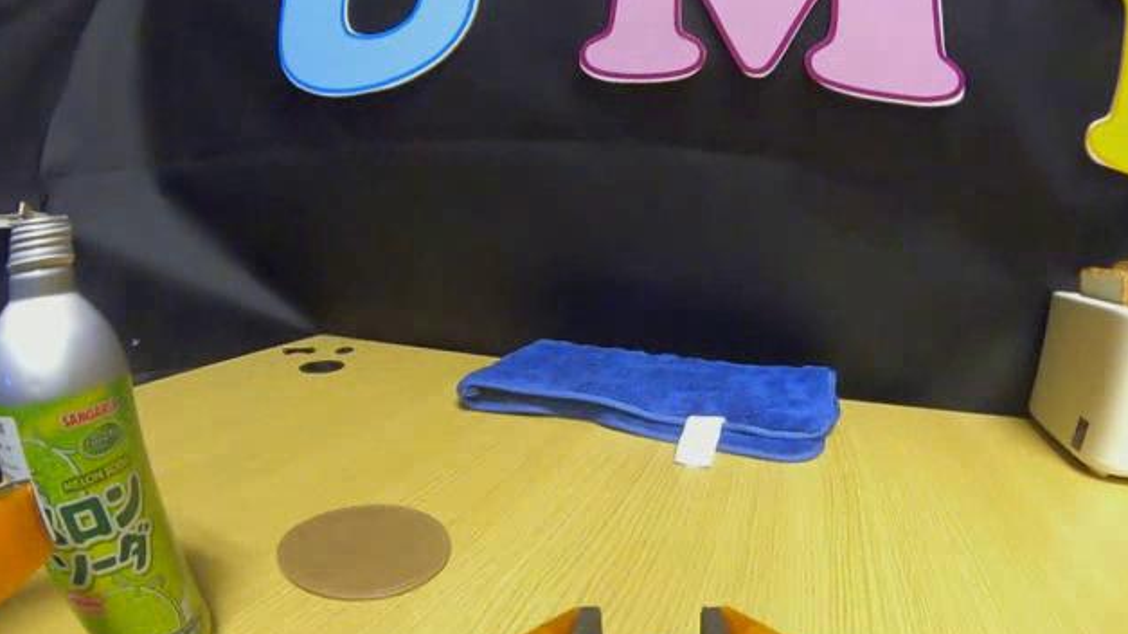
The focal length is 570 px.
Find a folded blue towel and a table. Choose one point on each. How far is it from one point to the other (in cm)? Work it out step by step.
Folded blue towel: pixel (653, 398), depth ≈ 53.9 cm
Table: pixel (1022, 606), depth ≈ 24.4 cm
Gap in the image plane ≈ 23.3 cm
Depth gap = 53.9 - 24.4 = 29.5 cm
Straight-line distance = √(gap in the image plane² + depth gap²) = √(23.3² + 29.5²) = 37.6 cm
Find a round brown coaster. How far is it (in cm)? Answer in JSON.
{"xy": [364, 550], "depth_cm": 27.3}
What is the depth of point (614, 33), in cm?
47.0
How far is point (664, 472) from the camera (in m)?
0.43
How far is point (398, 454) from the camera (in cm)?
41.7
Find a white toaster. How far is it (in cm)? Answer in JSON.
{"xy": [1127, 380], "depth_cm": 37.7}
